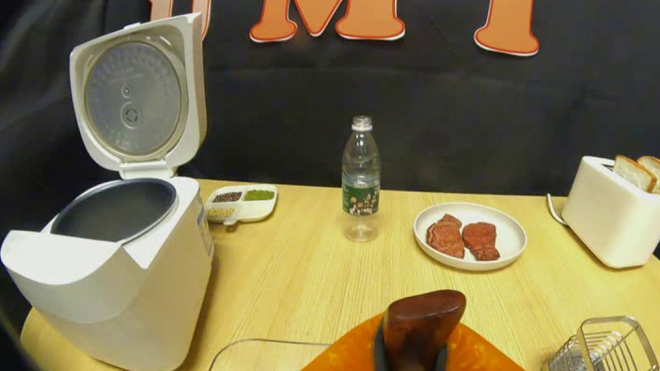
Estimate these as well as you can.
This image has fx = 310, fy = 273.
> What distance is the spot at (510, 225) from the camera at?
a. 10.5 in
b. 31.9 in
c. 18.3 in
c. 18.3 in
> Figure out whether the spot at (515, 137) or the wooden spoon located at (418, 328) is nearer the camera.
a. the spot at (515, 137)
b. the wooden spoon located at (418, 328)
b. the wooden spoon located at (418, 328)
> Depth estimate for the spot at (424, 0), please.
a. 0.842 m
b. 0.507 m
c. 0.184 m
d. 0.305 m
b. 0.507 m
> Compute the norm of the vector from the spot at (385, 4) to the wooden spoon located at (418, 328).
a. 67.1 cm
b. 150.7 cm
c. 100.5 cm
a. 67.1 cm
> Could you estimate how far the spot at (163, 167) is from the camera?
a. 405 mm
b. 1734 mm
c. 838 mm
a. 405 mm
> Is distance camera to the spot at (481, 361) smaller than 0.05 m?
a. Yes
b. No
b. No
